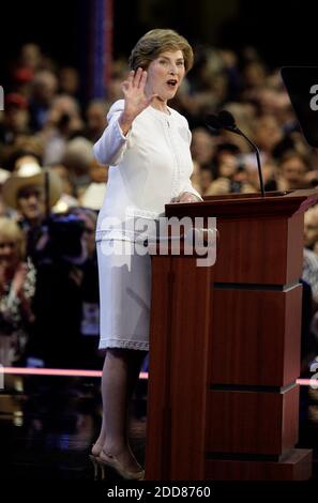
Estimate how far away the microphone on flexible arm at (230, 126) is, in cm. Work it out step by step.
Endpoints: (207, 118), (264, 191)
Actual size ≈ 33.9 cm
Size in pixels = √((264 − 207)² + (191 − 118)²) = 93 px
Focal length ≈ 2730 px
Distance = focal length × actual size ÷ size in pixels = 2730 × 33.9 ÷ 93 = 995.1 cm
